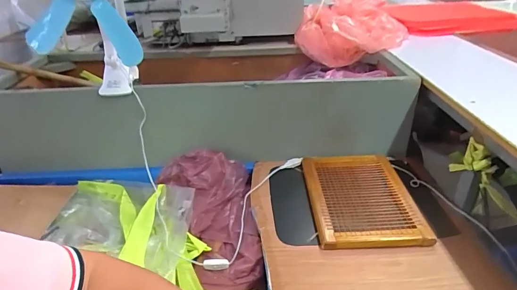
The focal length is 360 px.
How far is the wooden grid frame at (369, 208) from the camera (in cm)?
88.6
